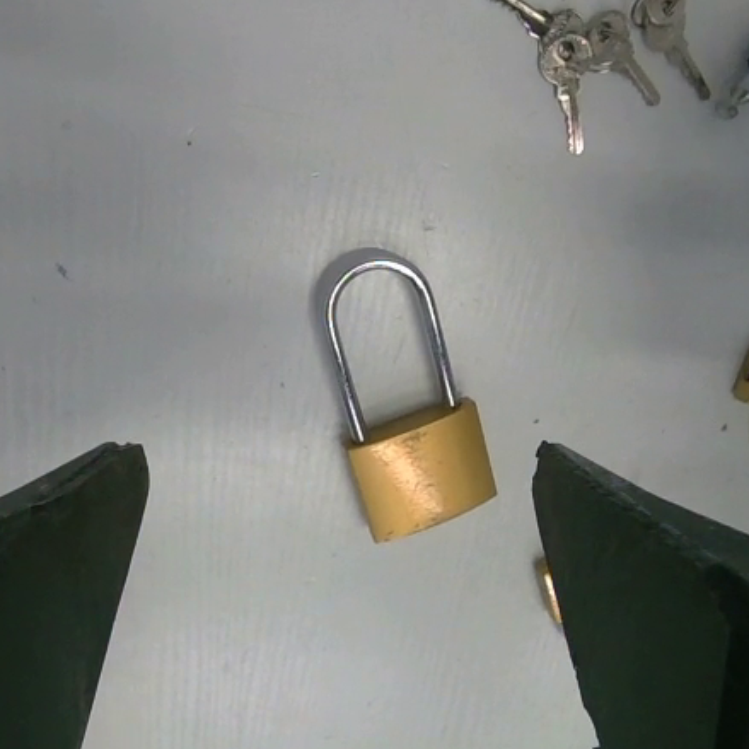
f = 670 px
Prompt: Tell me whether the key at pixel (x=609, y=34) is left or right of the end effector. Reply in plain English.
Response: To reach the key at pixel (x=609, y=34), the hand has to go right.

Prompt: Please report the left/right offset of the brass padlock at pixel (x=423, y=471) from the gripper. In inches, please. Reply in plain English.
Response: The off-center distance of the brass padlock at pixel (x=423, y=471) from the gripper centerline is 1.4 inches to the right.

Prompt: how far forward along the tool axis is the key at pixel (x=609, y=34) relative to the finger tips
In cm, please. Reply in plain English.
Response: In the pointing direction, the distance still to close between the jaws and the key at pixel (x=609, y=34) is 18.1 centimetres.

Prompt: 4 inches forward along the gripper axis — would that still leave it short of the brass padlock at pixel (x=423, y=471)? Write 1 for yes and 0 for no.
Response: 0

